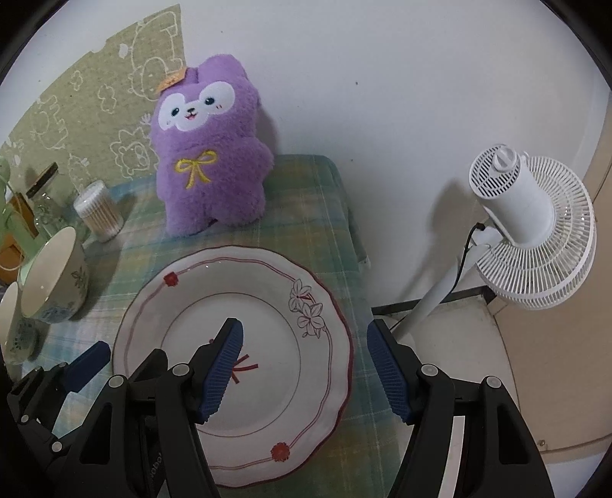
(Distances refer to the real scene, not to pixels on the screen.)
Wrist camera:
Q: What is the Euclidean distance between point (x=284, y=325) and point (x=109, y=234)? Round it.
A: approx. 29 centimeters
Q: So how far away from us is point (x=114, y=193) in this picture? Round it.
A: approx. 31 centimeters
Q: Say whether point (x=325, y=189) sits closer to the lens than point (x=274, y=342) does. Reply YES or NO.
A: NO
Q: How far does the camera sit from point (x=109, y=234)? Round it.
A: approx. 25 centimeters
